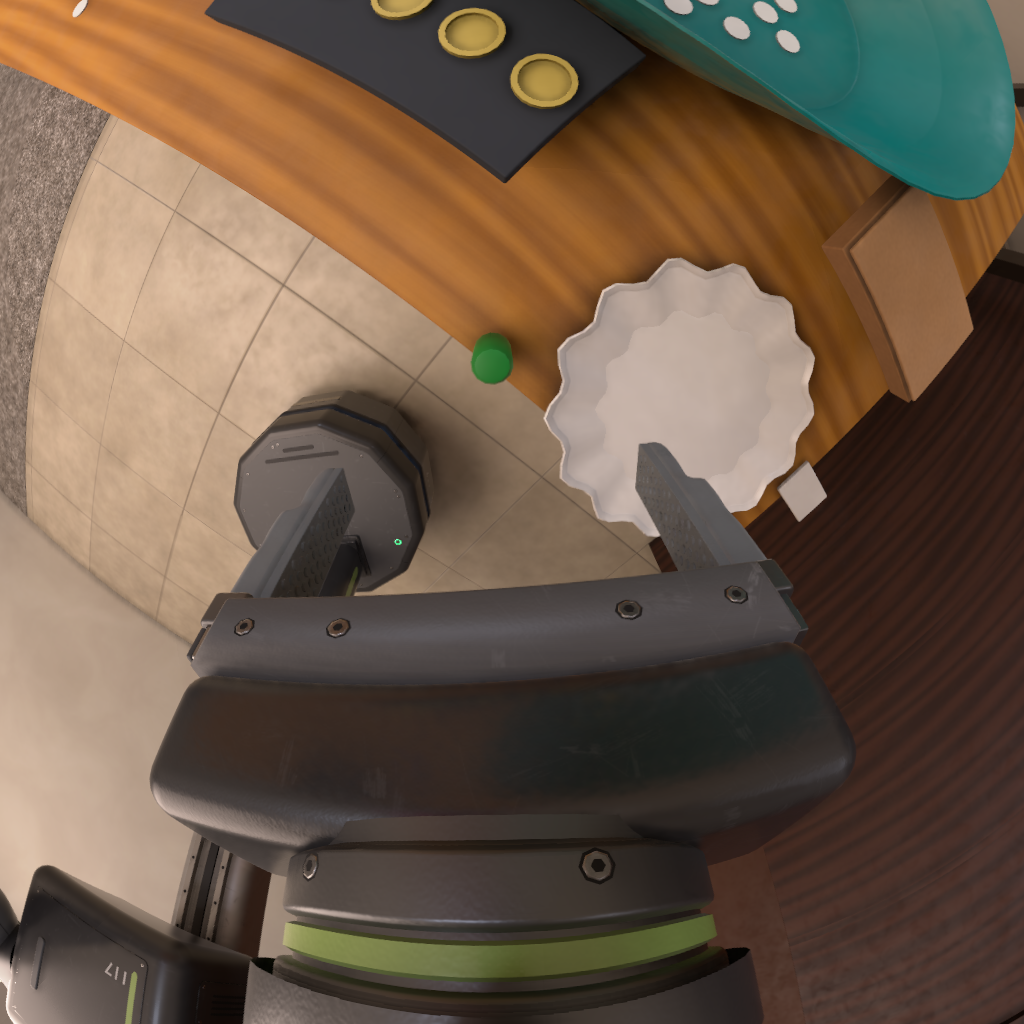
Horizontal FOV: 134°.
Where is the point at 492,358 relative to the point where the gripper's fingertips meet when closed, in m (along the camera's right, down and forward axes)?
(-0.006, -0.098, 0.142)

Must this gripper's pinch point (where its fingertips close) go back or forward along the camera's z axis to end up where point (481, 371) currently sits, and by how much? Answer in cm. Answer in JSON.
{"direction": "forward", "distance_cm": 14.7}

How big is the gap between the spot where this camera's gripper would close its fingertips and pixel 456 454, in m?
1.08

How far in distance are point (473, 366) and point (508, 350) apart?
1.13 inches

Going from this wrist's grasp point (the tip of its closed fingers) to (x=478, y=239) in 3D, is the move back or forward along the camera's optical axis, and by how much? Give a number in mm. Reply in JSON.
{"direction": "forward", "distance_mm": 139}

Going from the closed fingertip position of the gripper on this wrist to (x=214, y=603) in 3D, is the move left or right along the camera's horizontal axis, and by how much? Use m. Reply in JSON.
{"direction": "left", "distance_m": 0.066}

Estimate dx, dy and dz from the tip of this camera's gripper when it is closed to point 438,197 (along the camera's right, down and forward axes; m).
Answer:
(-0.050, -0.234, 0.117)

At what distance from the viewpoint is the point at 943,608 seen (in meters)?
0.55

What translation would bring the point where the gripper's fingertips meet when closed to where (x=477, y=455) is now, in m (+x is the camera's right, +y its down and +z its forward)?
(-0.089, -0.146, 1.061)

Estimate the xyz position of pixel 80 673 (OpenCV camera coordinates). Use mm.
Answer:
(-1863, 697, 1142)

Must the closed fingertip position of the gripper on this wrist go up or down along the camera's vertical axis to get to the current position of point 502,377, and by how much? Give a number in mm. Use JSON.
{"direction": "up", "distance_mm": 86}

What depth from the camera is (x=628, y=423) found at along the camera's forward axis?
390mm

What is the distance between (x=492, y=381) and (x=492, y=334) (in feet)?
0.18

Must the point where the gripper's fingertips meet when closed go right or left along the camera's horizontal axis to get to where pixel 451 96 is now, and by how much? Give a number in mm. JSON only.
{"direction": "left", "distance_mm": 30}

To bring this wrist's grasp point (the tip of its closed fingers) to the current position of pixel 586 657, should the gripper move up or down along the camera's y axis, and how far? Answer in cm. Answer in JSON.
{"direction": "down", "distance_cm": 3.5}

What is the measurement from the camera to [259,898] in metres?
0.38

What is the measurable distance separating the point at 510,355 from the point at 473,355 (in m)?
0.03

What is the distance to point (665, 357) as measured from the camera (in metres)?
0.36

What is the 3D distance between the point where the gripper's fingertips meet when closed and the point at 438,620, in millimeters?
96

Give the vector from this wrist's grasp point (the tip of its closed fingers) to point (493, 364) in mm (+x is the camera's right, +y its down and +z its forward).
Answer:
(-6, -94, 144)
